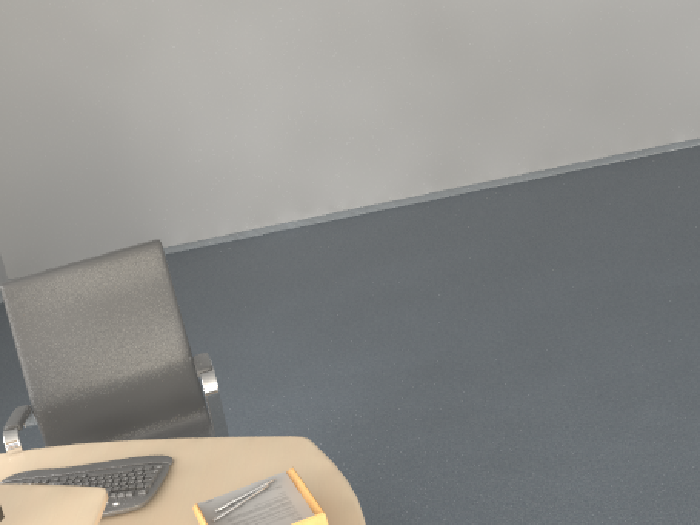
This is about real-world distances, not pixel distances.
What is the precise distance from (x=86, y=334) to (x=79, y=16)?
10.9 ft

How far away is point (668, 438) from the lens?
14.6 feet

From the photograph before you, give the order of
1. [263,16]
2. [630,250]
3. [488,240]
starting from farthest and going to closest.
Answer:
[263,16] > [488,240] > [630,250]

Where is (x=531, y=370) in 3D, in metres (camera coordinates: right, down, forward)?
(0.67, 0.40, 5.10)

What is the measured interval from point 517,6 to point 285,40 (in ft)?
3.94

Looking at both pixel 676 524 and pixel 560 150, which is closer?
pixel 676 524

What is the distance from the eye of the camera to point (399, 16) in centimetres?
688

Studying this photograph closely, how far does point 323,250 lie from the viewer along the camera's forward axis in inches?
270

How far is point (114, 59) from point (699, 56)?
3009 millimetres

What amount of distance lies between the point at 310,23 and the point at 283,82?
34 centimetres

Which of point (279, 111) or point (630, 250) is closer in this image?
point (630, 250)

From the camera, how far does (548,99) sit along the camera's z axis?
7.02 meters

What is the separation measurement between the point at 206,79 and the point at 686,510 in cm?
384

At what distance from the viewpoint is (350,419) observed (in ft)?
16.6

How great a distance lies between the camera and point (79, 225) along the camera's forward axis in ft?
24.1

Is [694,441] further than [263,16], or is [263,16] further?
[263,16]

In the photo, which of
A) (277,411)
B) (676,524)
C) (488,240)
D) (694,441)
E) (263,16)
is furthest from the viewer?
(263,16)

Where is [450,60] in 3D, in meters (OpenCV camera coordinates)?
(0.52, -1.04, 6.96)

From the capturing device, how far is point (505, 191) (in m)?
7.05

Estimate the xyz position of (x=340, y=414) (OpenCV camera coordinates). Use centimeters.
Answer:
(-3, 56, 512)

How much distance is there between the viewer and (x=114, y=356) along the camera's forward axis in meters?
4.04

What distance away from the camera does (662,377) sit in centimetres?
481

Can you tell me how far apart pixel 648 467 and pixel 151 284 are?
1636 millimetres
